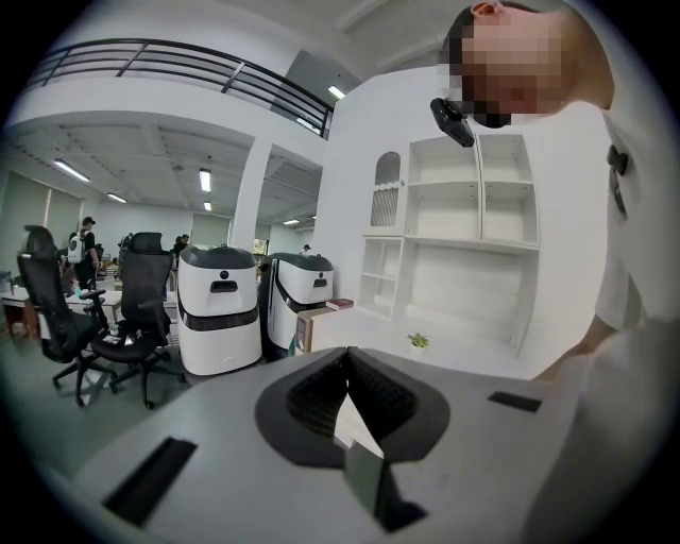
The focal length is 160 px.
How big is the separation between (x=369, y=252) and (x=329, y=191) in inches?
47.28

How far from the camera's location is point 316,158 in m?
1.910

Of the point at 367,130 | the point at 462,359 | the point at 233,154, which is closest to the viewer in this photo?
the point at 462,359

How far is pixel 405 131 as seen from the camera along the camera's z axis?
3.695 feet

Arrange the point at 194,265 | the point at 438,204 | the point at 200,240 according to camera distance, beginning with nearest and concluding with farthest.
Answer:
the point at 194,265, the point at 438,204, the point at 200,240

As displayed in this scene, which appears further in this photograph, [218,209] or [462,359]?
[218,209]

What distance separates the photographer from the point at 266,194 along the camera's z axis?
3.686 meters

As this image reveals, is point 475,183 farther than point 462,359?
Yes

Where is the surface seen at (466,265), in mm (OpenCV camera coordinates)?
(776, -32, 865)

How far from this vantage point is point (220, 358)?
0.803 m

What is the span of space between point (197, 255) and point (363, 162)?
1.657 metres

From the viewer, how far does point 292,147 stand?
1.657m

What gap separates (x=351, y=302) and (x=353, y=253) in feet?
1.608

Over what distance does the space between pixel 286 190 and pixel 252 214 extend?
2160mm

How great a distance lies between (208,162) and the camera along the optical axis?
6.275 feet

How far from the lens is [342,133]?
1736 mm

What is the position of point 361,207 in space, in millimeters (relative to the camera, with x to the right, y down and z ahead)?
(177, -606, 1488)

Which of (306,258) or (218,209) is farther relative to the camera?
(218,209)

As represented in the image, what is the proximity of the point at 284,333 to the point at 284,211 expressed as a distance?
16.000 ft

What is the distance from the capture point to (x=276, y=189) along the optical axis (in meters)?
3.289

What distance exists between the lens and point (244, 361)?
93.7 centimetres

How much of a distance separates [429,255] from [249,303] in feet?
4.186

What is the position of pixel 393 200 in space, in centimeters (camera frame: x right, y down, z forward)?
(30.3, -42.3, 90.2)
